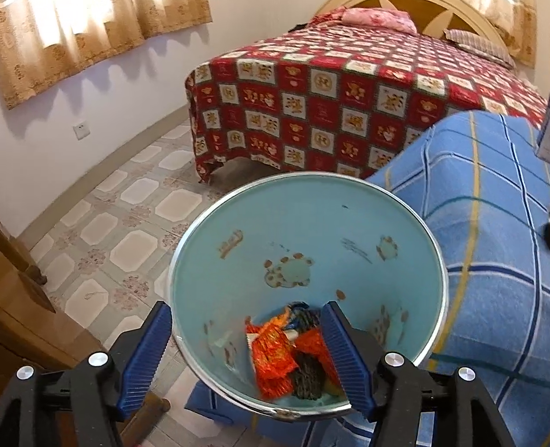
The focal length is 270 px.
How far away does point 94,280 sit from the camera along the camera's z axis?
0.905 meters

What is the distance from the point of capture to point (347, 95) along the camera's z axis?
69.0 centimetres

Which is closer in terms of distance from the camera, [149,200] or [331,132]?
[331,132]

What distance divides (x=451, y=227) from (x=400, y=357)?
8.04 inches

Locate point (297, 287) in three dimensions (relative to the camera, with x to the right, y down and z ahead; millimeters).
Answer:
(34, 93, 390)

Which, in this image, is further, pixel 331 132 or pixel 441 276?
pixel 331 132

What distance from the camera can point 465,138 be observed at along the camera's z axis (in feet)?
0.999

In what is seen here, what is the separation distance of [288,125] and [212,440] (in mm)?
971

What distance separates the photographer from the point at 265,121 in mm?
896

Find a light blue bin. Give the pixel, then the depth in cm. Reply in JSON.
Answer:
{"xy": [307, 230], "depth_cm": 31.9}

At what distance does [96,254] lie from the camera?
3.290ft

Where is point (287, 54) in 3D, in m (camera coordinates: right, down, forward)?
(0.053, -0.539, 0.746)

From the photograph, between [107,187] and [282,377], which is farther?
[107,187]

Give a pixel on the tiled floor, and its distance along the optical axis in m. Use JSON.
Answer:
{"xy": [122, 234], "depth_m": 1.077}

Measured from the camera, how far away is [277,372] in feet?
0.949

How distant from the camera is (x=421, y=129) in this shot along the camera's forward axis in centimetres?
63.8

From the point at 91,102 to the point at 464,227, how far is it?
168.8 centimetres

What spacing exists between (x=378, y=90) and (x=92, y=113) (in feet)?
4.770

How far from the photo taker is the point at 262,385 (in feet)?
0.986

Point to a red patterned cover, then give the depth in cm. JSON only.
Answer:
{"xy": [356, 89], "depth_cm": 66.2}
